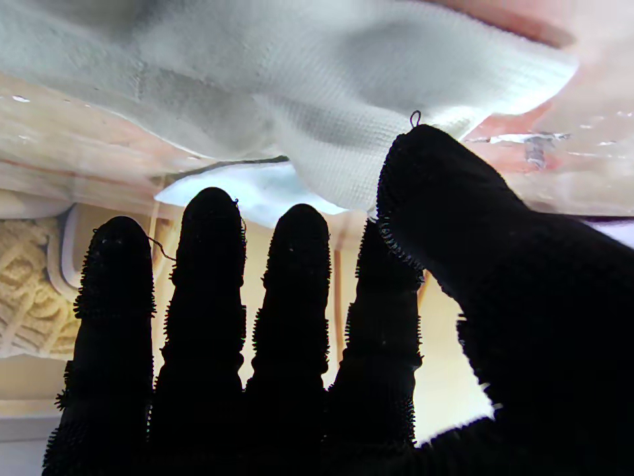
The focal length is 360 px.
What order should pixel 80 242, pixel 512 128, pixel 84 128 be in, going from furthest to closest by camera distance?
pixel 80 242, pixel 84 128, pixel 512 128

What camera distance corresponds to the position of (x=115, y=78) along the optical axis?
8.5 centimetres

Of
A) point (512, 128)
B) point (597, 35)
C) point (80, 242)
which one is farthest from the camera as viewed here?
point (80, 242)

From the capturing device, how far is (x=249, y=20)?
0.06 m

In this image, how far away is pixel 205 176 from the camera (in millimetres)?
168

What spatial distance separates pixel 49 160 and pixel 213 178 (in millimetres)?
106

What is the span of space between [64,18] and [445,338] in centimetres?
65.4

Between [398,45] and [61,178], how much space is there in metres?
0.27

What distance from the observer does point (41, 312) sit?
1.236 feet

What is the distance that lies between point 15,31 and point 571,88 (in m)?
0.11

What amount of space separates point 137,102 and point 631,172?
141mm

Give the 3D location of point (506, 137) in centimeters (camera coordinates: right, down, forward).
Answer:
(4.8, -2.6, 9.9)

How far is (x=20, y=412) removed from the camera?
1.085 feet

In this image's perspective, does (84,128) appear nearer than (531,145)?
No

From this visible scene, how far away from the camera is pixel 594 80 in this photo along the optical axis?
0.236ft

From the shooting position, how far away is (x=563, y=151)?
10.4cm

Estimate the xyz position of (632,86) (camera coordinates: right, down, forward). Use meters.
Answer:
(0.057, -0.027, 0.072)

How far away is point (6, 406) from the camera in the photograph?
0.33 m

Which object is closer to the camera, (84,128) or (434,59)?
(434,59)

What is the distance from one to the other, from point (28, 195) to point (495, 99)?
46.5 centimetres

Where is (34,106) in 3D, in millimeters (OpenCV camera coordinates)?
(-95, -44, 111)

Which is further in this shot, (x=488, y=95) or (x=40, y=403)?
(x=40, y=403)

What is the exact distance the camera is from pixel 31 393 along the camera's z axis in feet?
1.12
